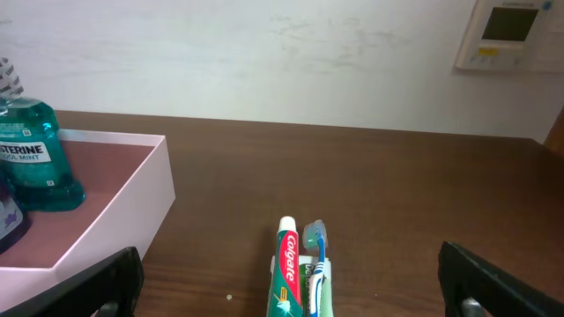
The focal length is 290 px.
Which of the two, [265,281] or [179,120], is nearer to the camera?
[265,281]

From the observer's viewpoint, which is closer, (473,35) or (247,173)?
(247,173)

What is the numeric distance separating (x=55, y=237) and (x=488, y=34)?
719 mm

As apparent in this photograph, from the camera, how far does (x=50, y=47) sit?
1.829 feet

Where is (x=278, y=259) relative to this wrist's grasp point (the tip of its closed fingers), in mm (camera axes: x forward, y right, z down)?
(153, 0, 53)

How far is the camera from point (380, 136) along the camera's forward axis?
596mm

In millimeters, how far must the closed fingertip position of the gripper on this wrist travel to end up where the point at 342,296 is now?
210

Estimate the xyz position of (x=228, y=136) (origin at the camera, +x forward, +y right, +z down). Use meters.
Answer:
(0.560, -0.099, -0.042)

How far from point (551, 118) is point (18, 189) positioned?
0.931m

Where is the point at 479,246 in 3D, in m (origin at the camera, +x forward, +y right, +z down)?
(0.338, 0.239, 0.106)

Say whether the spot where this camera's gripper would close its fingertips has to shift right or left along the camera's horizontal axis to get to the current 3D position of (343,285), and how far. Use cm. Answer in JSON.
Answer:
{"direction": "right", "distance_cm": 6.3}

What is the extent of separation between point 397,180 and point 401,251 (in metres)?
0.156

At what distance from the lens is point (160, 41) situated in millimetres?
547

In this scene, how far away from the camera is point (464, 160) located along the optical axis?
523 mm

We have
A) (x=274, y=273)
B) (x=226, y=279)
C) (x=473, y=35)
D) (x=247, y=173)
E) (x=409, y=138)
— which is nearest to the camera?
(x=274, y=273)

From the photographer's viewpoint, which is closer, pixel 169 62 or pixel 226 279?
pixel 226 279

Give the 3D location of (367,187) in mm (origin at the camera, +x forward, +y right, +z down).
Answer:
(434, 133, 45)

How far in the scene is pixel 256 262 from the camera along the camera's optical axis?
30.0 cm

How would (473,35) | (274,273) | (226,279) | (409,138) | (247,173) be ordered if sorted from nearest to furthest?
(274,273) < (226,279) < (247,173) < (473,35) < (409,138)

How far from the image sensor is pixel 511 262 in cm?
31.8

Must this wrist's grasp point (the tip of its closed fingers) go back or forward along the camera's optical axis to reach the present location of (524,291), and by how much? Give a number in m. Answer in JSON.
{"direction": "back", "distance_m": 0.031}

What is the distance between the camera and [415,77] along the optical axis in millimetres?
569

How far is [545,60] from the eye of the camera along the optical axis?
0.531 meters

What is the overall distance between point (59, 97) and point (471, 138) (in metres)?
0.896

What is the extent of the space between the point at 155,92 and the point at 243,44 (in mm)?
216

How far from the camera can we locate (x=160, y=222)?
0.338 metres

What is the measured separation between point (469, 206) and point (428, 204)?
59mm
